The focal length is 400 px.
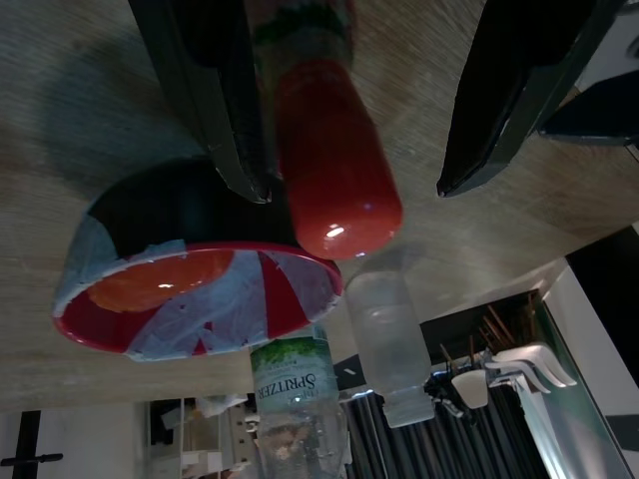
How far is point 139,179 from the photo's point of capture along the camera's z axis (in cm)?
16.1

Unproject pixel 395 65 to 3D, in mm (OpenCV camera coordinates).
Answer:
(33, -78, 171)

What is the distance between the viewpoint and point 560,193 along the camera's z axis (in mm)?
315

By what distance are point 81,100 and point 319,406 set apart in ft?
0.76

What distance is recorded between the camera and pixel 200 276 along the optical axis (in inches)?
7.33

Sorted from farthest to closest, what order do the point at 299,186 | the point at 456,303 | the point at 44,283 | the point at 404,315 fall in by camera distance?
1. the point at 456,303
2. the point at 404,315
3. the point at 44,283
4. the point at 299,186

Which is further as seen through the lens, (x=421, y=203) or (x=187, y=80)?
(x=421, y=203)

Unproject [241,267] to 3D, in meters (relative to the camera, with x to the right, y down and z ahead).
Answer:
(-0.048, 0.013, 0.246)

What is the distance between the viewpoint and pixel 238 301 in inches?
9.72

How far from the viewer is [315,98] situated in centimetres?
10.8

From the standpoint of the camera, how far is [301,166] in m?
0.10

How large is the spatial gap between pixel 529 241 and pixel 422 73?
0.29 meters

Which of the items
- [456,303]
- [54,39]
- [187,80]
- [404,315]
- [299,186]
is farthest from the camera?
[456,303]

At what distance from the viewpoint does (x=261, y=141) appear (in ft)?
0.31

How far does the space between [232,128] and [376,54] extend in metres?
0.11

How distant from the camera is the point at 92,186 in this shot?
0.637 feet

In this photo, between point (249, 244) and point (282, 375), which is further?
point (282, 375)

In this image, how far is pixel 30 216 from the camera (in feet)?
0.67

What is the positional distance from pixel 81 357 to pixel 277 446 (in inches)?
10.72

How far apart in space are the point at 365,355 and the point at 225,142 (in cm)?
31.5

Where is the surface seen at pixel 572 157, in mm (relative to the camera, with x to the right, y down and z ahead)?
(174, -61, 270)

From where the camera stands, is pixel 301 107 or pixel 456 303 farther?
pixel 456 303

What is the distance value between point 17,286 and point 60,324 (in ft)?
0.43
